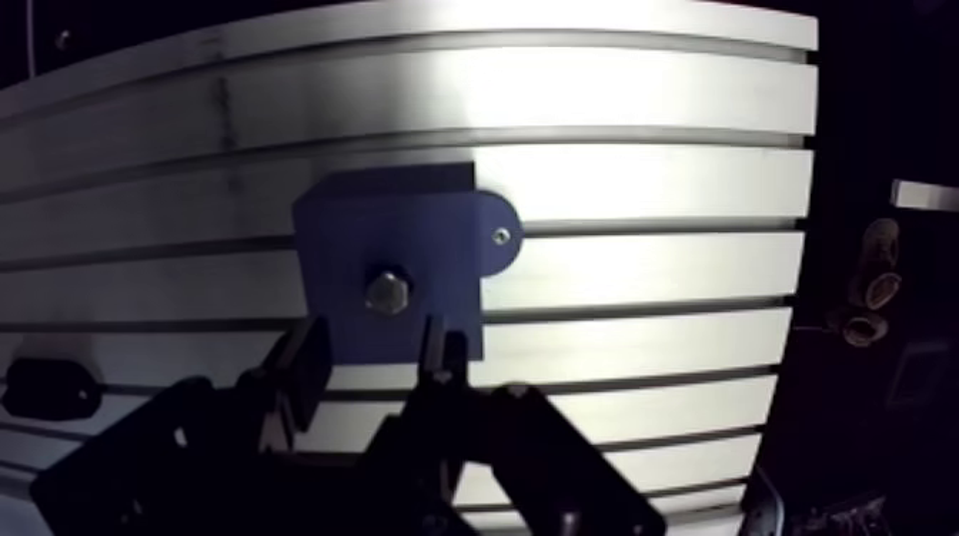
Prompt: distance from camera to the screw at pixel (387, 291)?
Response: Approx. 21.3 centimetres

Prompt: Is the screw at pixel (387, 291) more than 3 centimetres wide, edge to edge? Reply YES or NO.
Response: NO

